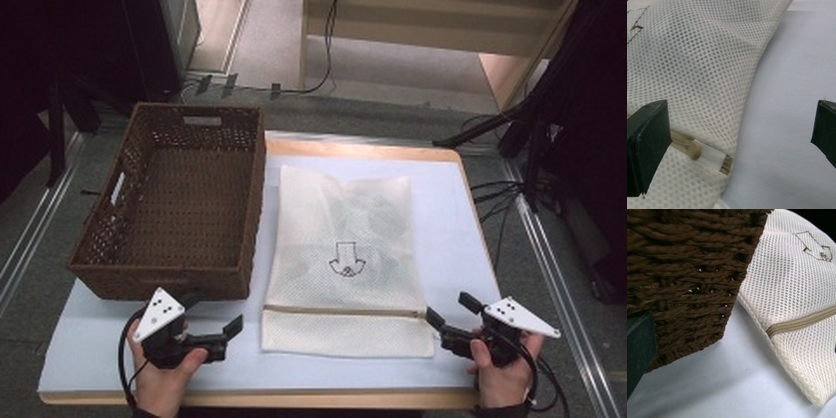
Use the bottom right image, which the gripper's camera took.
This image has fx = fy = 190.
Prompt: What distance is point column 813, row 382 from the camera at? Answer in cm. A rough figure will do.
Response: 17 cm

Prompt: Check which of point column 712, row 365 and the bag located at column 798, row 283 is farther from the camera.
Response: The bag located at column 798, row 283

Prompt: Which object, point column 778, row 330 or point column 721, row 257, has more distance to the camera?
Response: Point column 778, row 330

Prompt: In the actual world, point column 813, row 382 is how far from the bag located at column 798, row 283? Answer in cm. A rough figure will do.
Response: 11 cm

